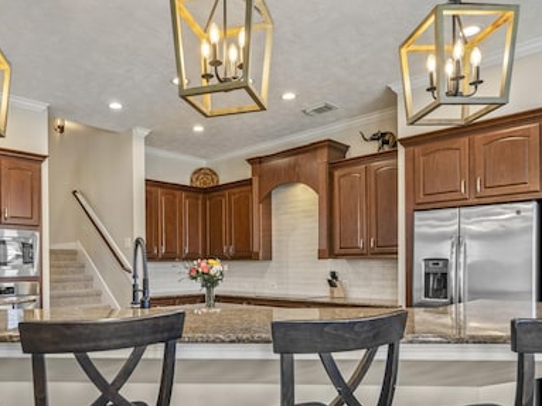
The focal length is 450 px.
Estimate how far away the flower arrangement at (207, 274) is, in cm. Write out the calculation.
Edges: (187, 271), (226, 271)
True size: about 25.7 cm
Size in the image = 226 - 187 = 39 px
Depth = focal length * true size / size in the image = 450 * 25.7 / 39 = 296.5 cm
